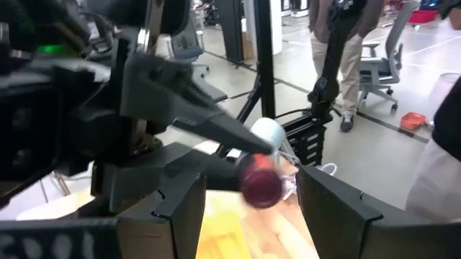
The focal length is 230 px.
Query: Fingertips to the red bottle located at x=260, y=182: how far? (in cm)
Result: 1.3 centimeters.
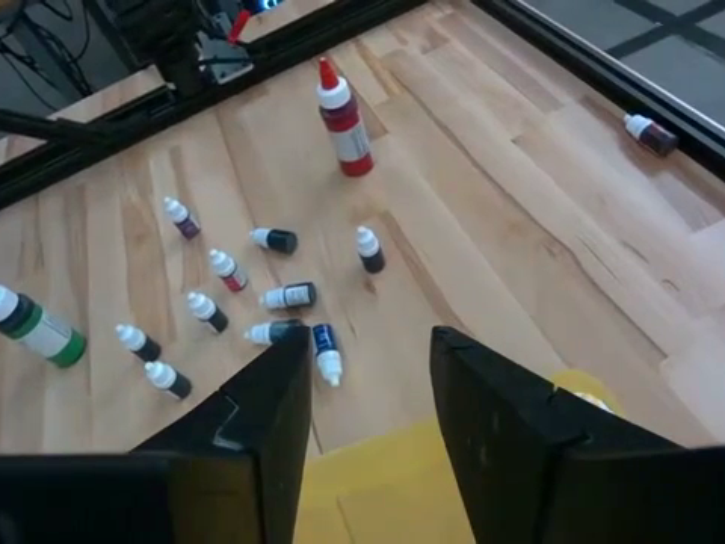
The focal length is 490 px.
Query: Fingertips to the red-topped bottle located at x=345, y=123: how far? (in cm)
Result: 36.0 centimeters.
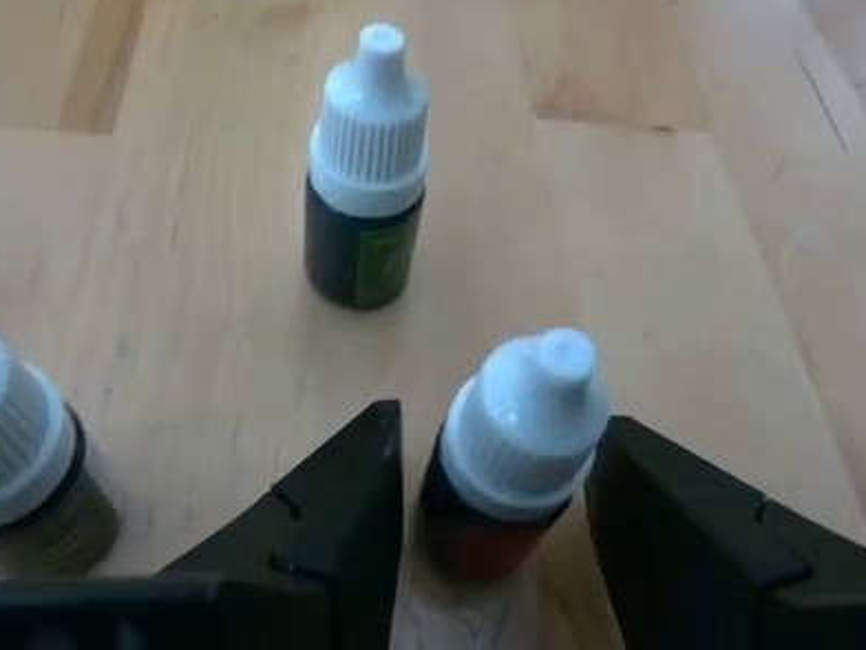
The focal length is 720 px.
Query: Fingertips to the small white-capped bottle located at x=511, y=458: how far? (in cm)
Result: 3.4 centimeters.
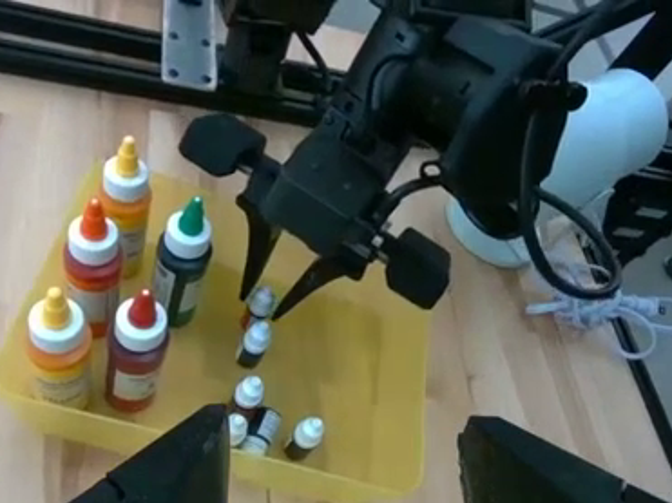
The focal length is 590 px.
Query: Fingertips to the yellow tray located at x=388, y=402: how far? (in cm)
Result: 33.9 centimeters.
